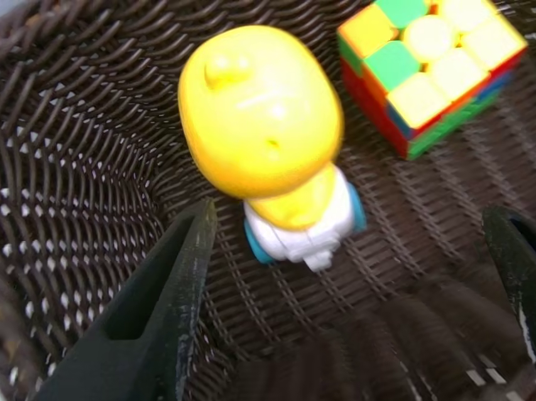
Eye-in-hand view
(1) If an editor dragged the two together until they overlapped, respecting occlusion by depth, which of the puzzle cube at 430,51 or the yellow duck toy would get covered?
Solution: the puzzle cube
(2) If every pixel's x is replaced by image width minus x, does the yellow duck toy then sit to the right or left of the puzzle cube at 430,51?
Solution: right
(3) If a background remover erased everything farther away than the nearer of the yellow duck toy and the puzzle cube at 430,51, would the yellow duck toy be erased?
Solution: no
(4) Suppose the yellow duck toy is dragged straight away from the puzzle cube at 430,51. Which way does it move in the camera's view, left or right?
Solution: left
